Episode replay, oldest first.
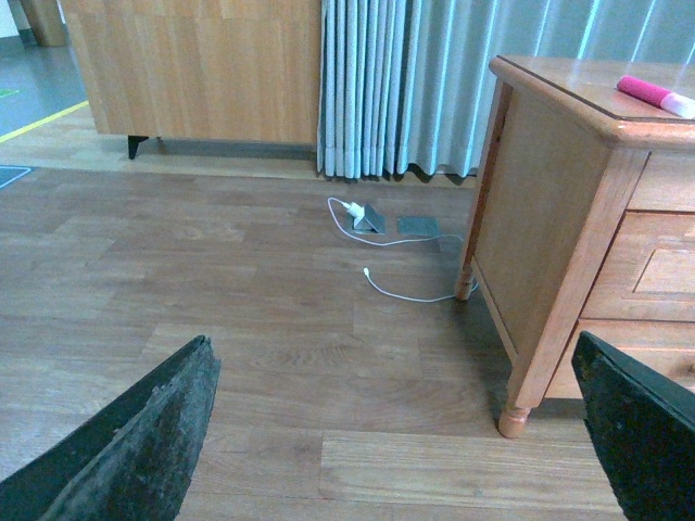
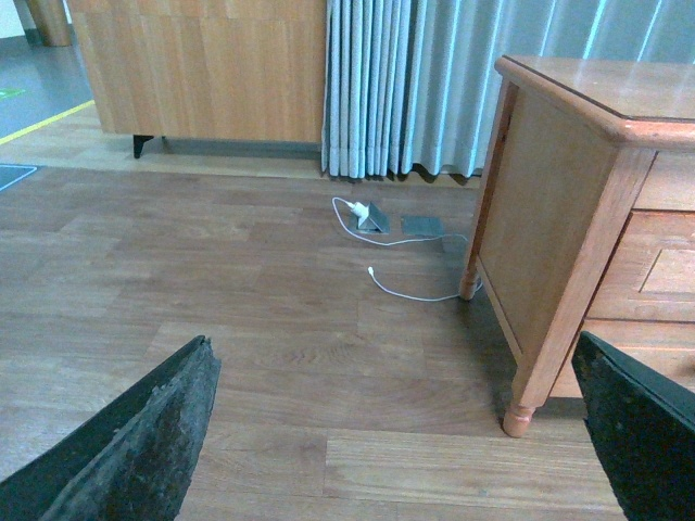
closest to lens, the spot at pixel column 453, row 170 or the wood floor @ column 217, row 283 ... The wood floor @ column 217, row 283.
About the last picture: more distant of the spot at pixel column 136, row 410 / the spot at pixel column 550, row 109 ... The spot at pixel column 550, row 109.
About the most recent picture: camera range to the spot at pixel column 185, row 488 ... 0.09 metres.
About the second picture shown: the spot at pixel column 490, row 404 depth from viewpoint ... 0.77 metres.
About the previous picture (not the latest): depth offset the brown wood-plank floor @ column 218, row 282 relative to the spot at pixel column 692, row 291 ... 0.53 metres.
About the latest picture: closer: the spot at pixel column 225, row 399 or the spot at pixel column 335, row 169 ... The spot at pixel column 225, row 399.
